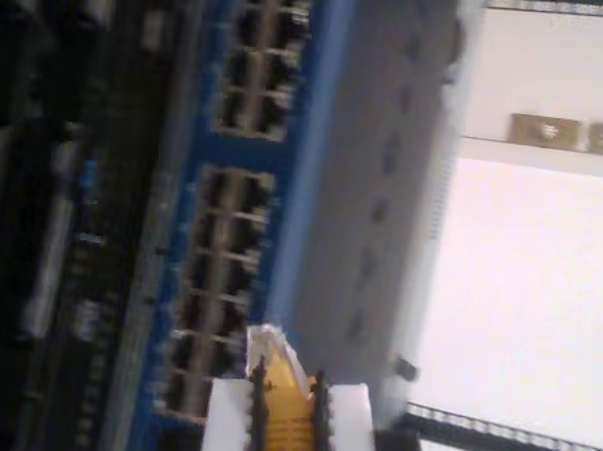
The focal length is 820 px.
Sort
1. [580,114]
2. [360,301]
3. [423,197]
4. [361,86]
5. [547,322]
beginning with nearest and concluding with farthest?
[361,86]
[360,301]
[423,197]
[547,322]
[580,114]

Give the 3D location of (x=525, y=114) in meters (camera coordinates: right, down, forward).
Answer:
(0.996, -0.493, 3.651)

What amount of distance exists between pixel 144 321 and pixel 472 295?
2947mm

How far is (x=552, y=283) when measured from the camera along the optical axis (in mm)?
3092

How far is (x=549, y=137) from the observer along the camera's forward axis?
3616mm

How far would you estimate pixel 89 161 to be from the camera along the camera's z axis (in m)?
0.28

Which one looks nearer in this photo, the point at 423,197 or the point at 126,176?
the point at 126,176

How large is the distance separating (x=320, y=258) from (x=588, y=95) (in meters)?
3.56

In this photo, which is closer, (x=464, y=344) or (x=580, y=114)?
(x=464, y=344)

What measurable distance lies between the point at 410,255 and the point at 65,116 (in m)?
0.25

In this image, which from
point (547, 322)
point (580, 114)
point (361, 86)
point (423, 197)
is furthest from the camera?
point (580, 114)

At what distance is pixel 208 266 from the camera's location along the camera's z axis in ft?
0.90

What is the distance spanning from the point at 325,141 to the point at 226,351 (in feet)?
0.26

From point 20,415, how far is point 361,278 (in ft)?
0.53

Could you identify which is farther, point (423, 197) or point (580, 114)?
point (580, 114)

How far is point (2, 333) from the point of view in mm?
282

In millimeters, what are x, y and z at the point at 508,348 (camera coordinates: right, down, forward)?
(746, 444, 2969)

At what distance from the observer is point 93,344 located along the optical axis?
0.27m

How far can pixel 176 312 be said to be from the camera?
0.28 meters

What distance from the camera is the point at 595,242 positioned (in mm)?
3170

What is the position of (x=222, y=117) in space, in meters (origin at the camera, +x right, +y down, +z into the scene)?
(-0.027, -0.036, 0.275)

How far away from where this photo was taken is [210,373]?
27.4 centimetres
